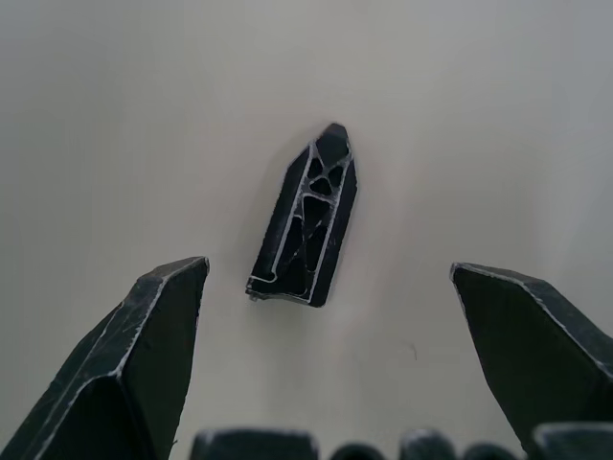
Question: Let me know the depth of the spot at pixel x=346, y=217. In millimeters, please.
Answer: 144 mm

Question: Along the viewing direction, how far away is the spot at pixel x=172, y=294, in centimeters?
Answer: 7.7 cm

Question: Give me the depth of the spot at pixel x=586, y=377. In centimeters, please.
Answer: 5.9 cm

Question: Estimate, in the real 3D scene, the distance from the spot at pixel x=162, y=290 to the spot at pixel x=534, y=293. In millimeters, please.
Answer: 71 mm

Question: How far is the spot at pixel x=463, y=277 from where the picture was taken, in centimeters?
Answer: 9.8 cm

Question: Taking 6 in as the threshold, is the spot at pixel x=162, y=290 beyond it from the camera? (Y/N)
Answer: N

